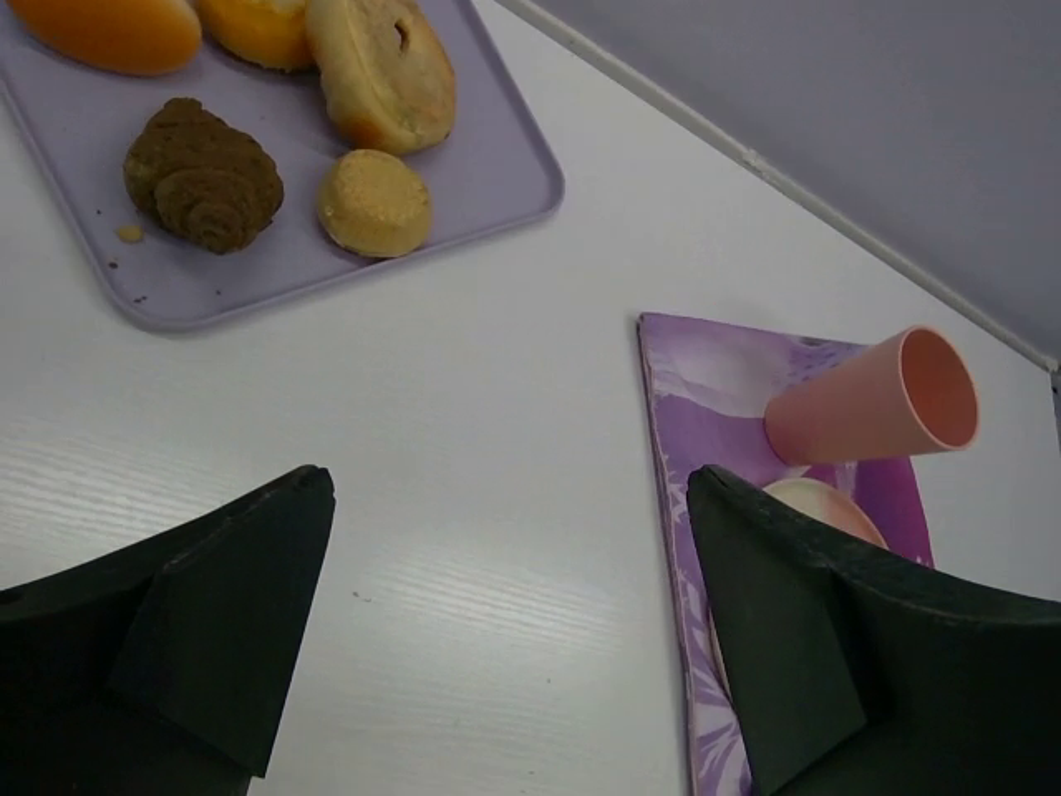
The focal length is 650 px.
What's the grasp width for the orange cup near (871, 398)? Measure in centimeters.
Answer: ~7.6 cm.
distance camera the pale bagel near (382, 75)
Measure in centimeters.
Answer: ~36.2 cm.
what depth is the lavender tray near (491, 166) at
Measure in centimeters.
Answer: ~45.4 cm.
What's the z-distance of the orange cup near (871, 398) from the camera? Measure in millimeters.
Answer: ~424 mm.
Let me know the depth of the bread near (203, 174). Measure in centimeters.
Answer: ~30.2 cm.
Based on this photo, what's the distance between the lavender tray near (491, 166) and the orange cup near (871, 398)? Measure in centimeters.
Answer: ~30.1 cm.
